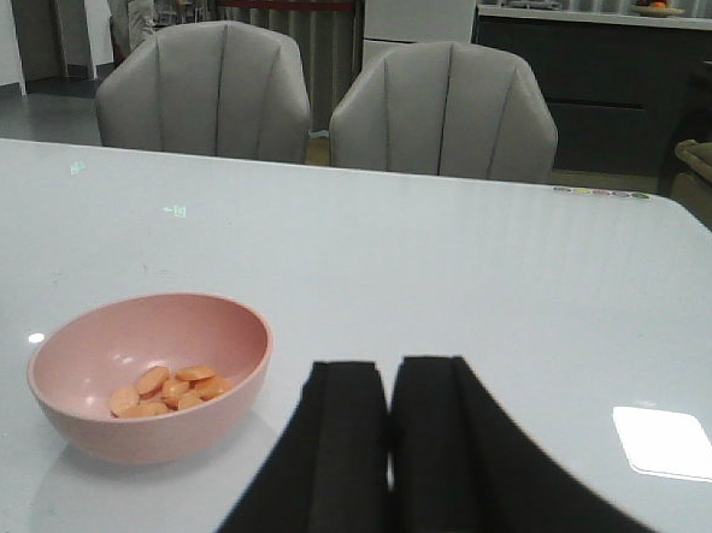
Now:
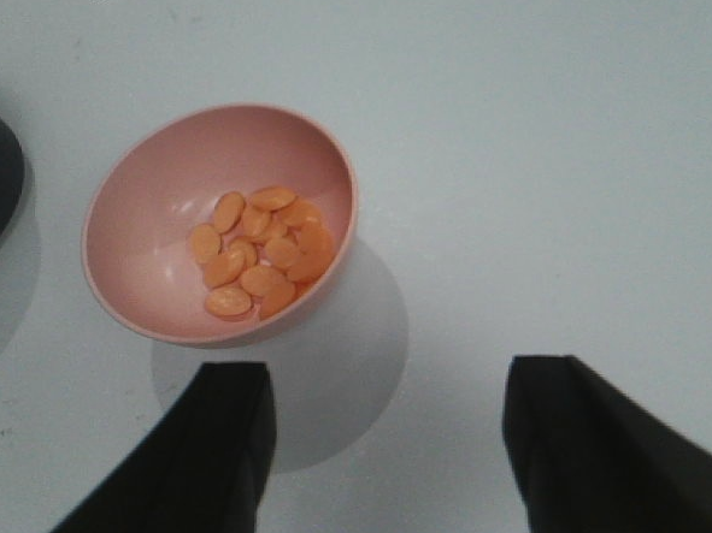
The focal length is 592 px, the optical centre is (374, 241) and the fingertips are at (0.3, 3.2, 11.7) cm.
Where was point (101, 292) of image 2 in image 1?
[36, 388]
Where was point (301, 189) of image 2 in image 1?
[220, 369]
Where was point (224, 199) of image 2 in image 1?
[152, 370]
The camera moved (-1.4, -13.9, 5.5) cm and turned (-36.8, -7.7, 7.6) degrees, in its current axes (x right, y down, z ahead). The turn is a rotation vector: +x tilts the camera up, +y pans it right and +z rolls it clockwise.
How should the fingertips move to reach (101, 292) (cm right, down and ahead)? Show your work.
Same point in image 1: (36, 388)
Lens distortion: small
With the camera's turn undone = (36, 388) rotated by (36.8, 7.7, -7.6) degrees = (124, 34)
Parallax in y = 34 - 292 = -258 px
Pixels from centre = 34 - 241 = -207 px
Depth = (focal length × move down - pixels from centre × move ahead) / parallax = (592 × (-13.9) - (-207) × 5.5) / (-258) = (-8228.8 - (-1138.5)) / (-258) = -7090.3 / (-258) = 27.5 cm
Right of the camera ≈ -12.5 cm
Down from the camera ≈ 2.4 cm
Offset = (right, down, depth) - fingertips = (-12.5, 2.4, 27.5) - (0.3, 3.2, 11.7) = (-12.8, -0.8, 15.8) cm
Is that point where the fingertips would close? no
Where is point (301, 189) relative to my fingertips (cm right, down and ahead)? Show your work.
Same point in image 1: (220, 369)
Lens distortion: small
With the camera's turn undone = (220, 369) rotated by (36.8, 7.7, -7.6) degrees = (290, -12)
Parallax in y = -12 - 189 = -201 px
Pixels from centre = -12 - 241 = -253 px
Depth = (focal length × move down - pixels from centre × move ahead) / parallax = (592 × (-13.9) - (-253) × 5.5) / (-201) = (-8228.8 - (-1391.5)) / (-201) = -6837.3 / (-201) = 34.0 cm
Right of the camera = (x - centre x) × depth / focal length = (301 - 374) × 34.0 / 592 = -4.2 cm
Down from the camera = (y - centre y) × depth / focal length = (189 - 241) × 34.0 / 592 = -3.0 cm
Offset = (right, down, depth) - fingertips = (-4.2, -3.0, 34.0) - (0.3, 3.2, 11.7) = (-4.5, -6.2, 22.3) cm
Is that point where the fingertips would close? no
